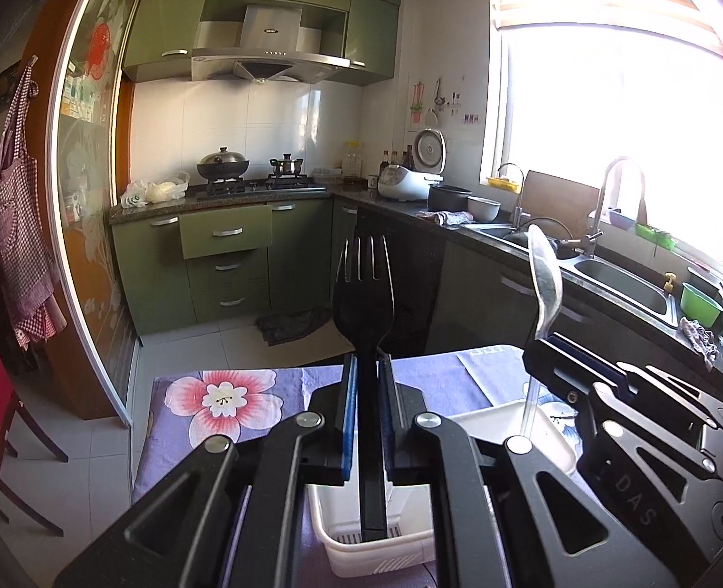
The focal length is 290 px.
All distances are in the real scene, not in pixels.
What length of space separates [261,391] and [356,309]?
11.25 inches

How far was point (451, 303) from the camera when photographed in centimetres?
100.2

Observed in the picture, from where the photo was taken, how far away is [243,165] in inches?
57.97

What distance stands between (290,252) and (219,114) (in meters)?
1.10

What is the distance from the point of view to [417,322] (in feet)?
3.93

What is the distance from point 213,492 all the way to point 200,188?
1.96 meters

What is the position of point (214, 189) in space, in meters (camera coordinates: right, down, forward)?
(-0.867, -0.613, 1.488)

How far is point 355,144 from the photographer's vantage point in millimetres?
2053

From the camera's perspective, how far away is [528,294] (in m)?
0.72

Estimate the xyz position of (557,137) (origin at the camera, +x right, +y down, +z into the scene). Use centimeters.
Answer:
(96.1, -76.7, 104.0)

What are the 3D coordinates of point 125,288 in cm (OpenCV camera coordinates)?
(-127.3, -2.6, 119.4)

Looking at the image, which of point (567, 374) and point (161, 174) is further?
point (161, 174)

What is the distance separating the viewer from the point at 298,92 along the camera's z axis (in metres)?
1.72

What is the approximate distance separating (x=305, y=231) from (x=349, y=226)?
0.897 ft

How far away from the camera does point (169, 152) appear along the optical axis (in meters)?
1.44

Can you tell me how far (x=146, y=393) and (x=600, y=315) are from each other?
1790 millimetres

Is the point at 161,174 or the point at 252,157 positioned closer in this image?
the point at 161,174

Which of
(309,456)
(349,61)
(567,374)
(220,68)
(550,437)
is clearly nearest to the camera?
(309,456)

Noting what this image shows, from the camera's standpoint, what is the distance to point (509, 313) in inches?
31.15

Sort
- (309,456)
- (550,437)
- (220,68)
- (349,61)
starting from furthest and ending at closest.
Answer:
(349,61) → (220,68) → (550,437) → (309,456)

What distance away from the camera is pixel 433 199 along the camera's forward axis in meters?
1.24

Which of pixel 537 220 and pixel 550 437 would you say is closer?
pixel 550 437

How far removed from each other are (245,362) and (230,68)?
1.75m
